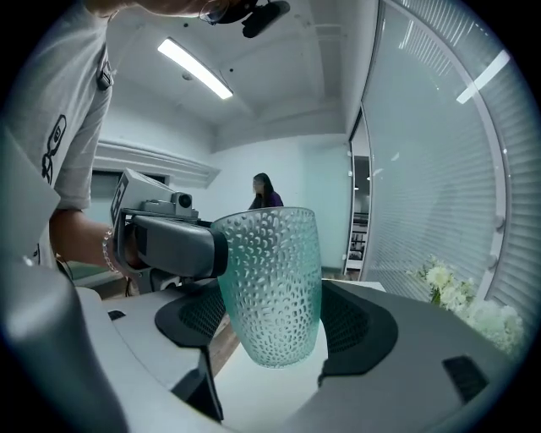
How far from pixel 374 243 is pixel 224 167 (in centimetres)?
299.1

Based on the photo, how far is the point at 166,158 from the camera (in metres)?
1.773

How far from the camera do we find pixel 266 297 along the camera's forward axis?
61mm

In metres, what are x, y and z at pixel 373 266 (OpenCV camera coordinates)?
(0.852, 0.413, 0.861)

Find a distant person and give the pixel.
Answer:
(264, 189)

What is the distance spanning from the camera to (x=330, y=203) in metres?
1.976

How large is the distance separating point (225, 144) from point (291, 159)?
5.521 ft

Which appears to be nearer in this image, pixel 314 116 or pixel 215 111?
pixel 314 116

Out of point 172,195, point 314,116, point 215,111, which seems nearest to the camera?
point 172,195

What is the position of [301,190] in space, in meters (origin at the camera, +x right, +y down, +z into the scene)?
(0.523, -0.457, 2.140)

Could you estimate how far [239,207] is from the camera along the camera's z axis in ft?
8.584

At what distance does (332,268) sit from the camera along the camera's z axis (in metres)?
2.039

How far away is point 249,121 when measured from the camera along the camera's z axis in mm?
2445

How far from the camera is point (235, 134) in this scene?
2.585 m

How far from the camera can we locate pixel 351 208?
1.864 metres

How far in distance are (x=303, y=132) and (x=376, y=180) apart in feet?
5.646

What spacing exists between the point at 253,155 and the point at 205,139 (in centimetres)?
137.6

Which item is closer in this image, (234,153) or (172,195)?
(172,195)
